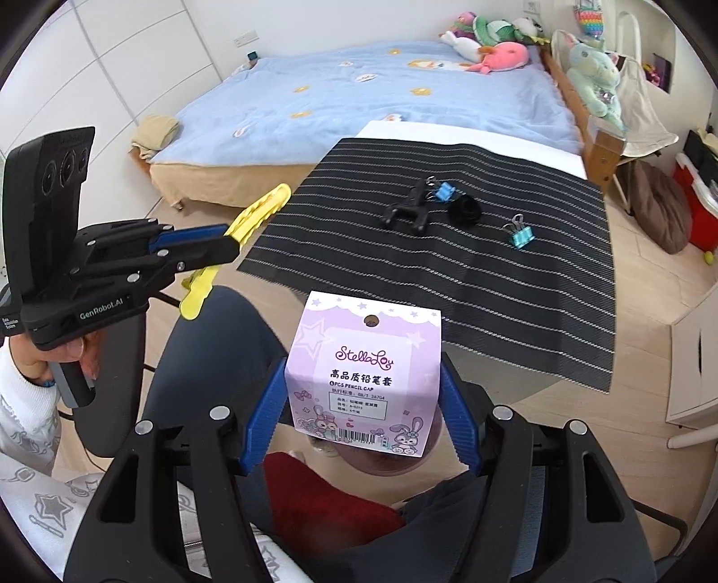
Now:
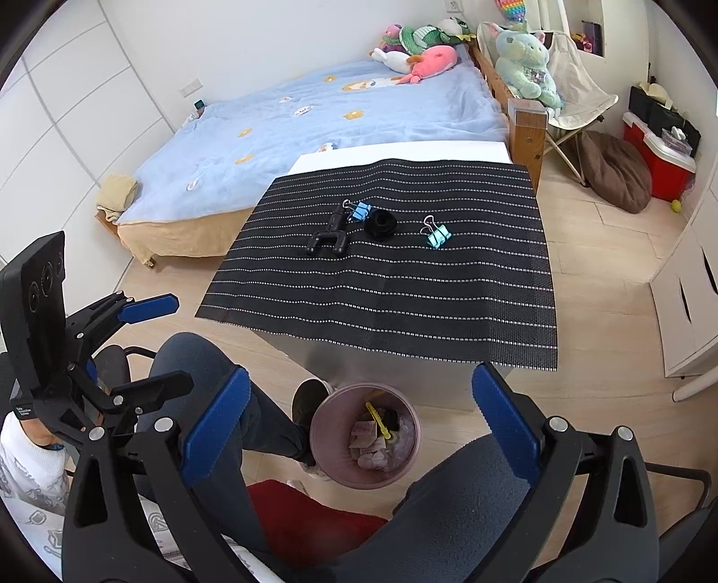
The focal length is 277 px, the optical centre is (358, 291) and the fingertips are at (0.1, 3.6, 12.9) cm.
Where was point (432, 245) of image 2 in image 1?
[514, 245]
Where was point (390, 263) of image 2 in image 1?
[472, 254]
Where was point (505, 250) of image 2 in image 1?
[580, 266]
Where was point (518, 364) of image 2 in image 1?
[580, 382]
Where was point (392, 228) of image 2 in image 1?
[477, 217]
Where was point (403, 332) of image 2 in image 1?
[480, 329]
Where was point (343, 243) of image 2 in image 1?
[423, 221]
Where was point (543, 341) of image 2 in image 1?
[602, 363]
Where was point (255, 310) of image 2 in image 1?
[315, 275]
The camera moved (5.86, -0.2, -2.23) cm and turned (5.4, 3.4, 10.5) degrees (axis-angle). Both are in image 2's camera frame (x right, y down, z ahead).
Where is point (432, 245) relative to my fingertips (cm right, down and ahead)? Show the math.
Match in image 1: (514, 245)
Lens distortion: too large to triangulate
Estimated depth: about 28.6 cm
Right of the camera: about 7.8 cm
Down from the camera: about -4.9 cm
From the fingertips = (right, down, depth) - fingertips = (7.8, -4.9, 28.6) - (0.1, 3.6, 12.9) = (7.7, -8.5, 15.7) cm
Would the fingertips close on that exact spot? no
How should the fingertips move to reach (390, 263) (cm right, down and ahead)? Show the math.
Match in image 1: (472, 254)
Lens distortion: too large to triangulate
Estimated depth: about 29.1 cm
Right of the camera = (x - centre x) * depth / focal length = (390 - 358) * 29.1 / 277 = 3.4 cm
Down from the camera = (y - centre y) * depth / focal length = (263 - 291) * 29.1 / 277 = -2.9 cm
From the fingertips = (right, down, depth) - fingertips = (3.4, -2.9, 29.1) - (0.1, 3.6, 12.9) = (3.3, -6.5, 16.2) cm
Would the fingertips close on that exact spot? no
